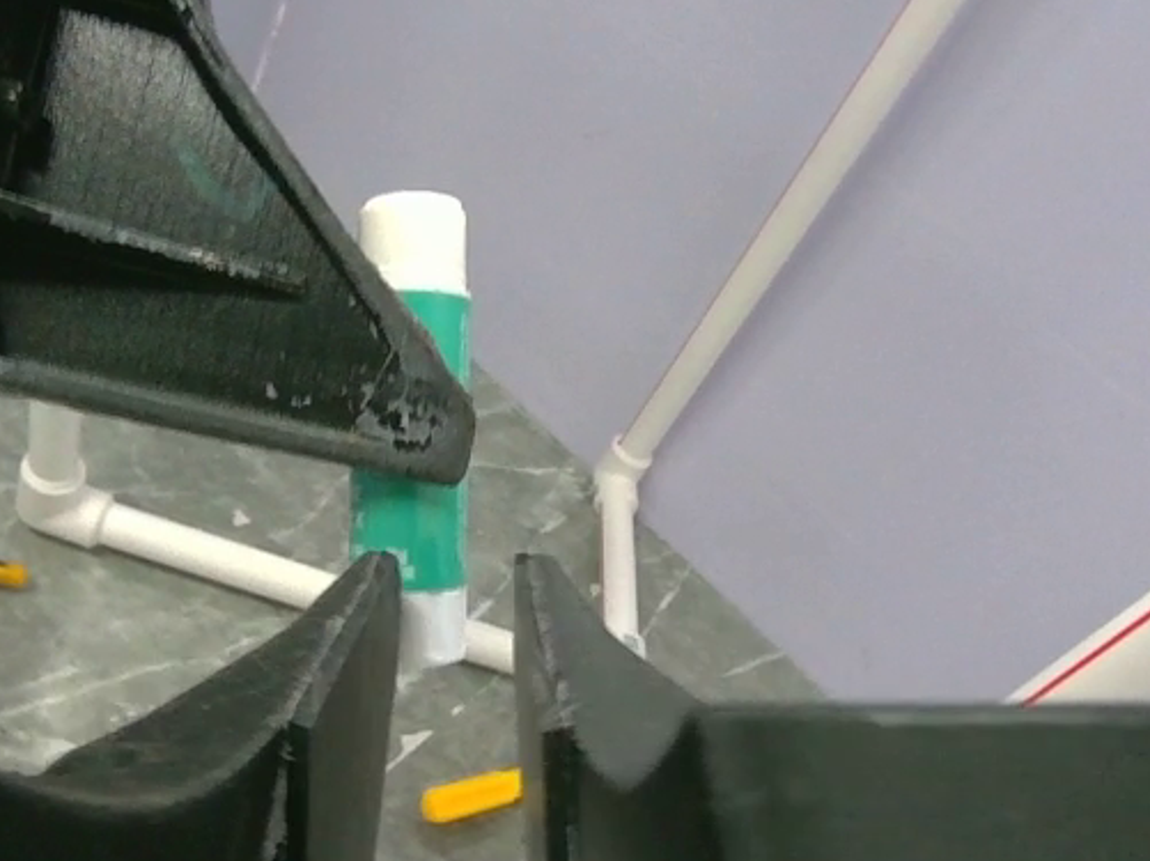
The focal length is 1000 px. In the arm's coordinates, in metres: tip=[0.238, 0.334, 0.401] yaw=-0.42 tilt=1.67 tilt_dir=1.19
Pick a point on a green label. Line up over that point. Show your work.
Green label: at (414, 517)
Spot straight below the gripper: (436, 611)
Offset right in the image ≈ -0.008 m
Offset up in the image ≈ 0.010 m
Image right, in the arm's axes = (cos(yaw), sin(yaw)) = (cos(-0.42), sin(-0.42)) = (0.913, -0.408)
Image up, in the arm's axes = (-sin(yaw), cos(yaw)) = (0.408, 0.913)
Move = offset right × image right + offset up × image up = -0.008 × (0.913, -0.408) + 0.010 × (0.408, 0.913) = (-0.003, 0.012) m
Goal = tip + move = (0.238, 0.334) + (-0.003, 0.012) = (0.235, 0.346) m
Distance to move = √((-0.003)² + 0.012²) = 0.012 m
Lined up before moving (within 0.02 m)? 0.012 < 0.02, so yes
